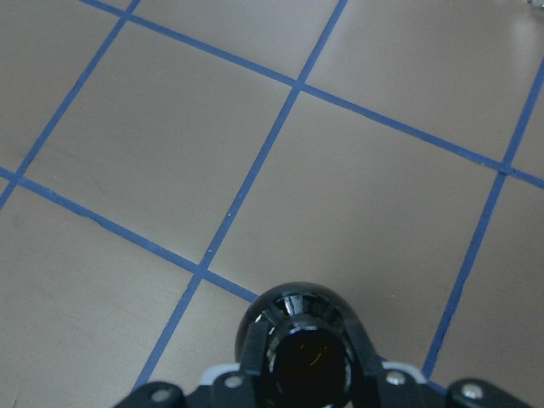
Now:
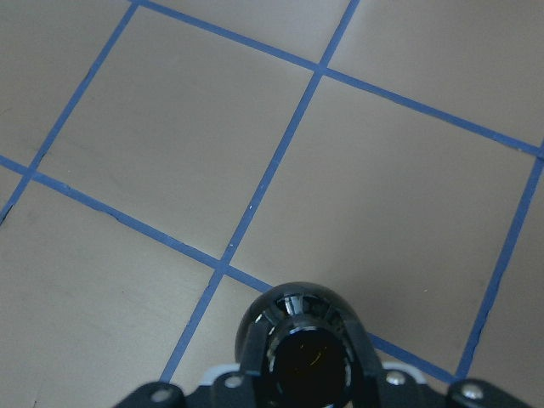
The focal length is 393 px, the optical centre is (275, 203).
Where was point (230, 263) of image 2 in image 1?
[209, 268]
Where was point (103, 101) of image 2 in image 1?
[90, 111]
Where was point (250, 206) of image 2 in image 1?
[229, 214]
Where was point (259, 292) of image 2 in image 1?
[236, 296]
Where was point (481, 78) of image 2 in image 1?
[448, 97]
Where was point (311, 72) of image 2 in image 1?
[289, 88]
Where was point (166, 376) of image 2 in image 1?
[144, 377]
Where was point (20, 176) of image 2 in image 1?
[7, 181]
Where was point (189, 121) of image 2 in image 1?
[172, 131]
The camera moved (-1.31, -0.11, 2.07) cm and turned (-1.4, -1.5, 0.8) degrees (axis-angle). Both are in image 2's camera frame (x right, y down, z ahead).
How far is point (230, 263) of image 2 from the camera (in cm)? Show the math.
Match in image 1: (209, 268)
Lens distortion: small
With the camera's turn undone = (209, 268) rotated by (1.4, 1.5, -0.8) degrees = (221, 259)
Shift in x = 221 - 230 = -9 px, too small to triangulate
Depth by eye ~ 39.3 cm
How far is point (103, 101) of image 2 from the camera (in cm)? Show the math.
Match in image 1: (90, 111)
Lens distortion: small
With the camera's turn undone = (90, 111) rotated by (1.4, 1.5, -0.8) degrees = (100, 104)
Shift in x = 100 - 103 = -3 px, too small to triangulate
Depth by eye ~ 44.7 cm
